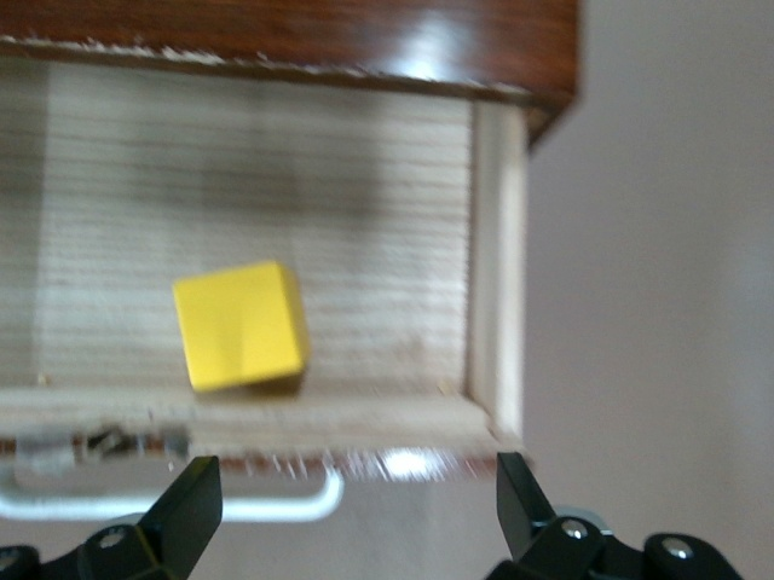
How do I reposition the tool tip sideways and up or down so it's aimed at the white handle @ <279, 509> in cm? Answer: 4 centimetres left, 5 centimetres down
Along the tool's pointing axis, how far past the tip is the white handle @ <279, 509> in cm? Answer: around 6 centimetres
